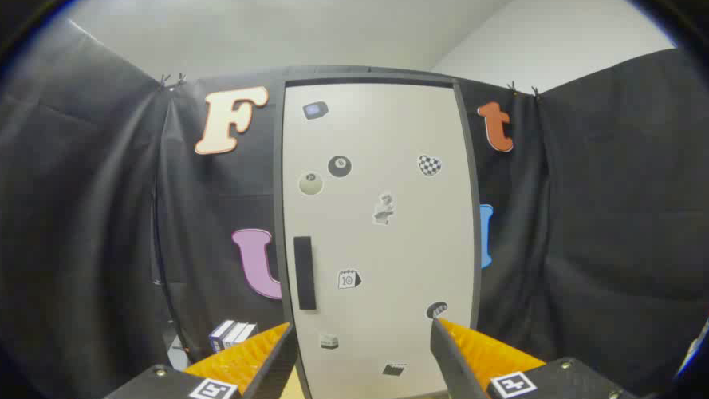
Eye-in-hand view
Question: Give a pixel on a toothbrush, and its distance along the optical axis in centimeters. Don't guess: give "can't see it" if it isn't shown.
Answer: can't see it

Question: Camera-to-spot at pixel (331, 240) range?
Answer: 44.7 centimetres

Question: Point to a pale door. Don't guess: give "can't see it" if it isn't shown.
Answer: (399, 230)

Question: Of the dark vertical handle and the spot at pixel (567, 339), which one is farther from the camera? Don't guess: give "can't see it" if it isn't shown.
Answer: the spot at pixel (567, 339)

